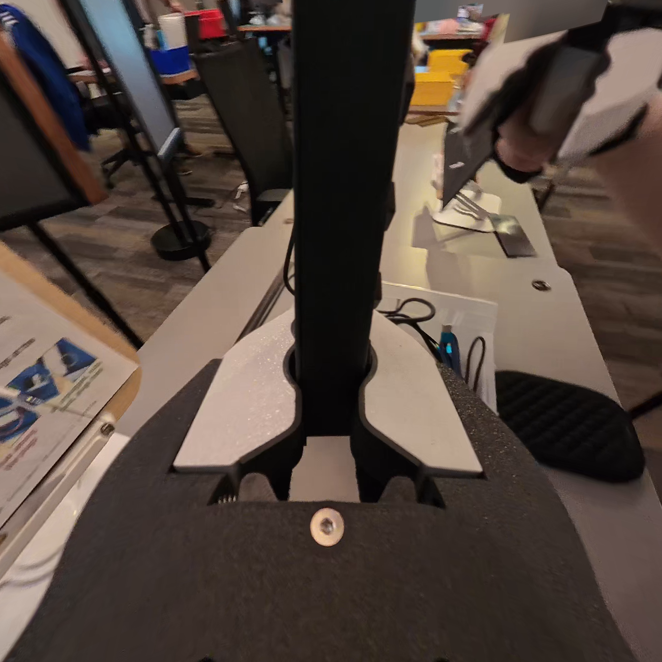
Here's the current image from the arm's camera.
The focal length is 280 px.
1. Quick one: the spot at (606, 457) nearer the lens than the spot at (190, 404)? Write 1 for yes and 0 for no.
0
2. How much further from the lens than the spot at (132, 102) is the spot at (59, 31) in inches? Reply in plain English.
The front-to-back separation from the spot at (132, 102) back to the spot at (59, 31) is 108.9 in.
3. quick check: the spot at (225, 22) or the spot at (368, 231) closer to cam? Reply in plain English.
For the spot at (225, 22) versus the spot at (368, 231), closer to the camera is the spot at (368, 231).
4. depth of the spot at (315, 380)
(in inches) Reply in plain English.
The depth of the spot at (315, 380) is 3.3 in.
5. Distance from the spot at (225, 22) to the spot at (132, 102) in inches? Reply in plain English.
The estimated distance from the spot at (225, 22) to the spot at (132, 102) is 165.9 in.
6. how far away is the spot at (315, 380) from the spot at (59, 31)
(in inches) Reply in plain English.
The estimated distance from the spot at (315, 380) to the spot at (59, 31) is 229.2 in.
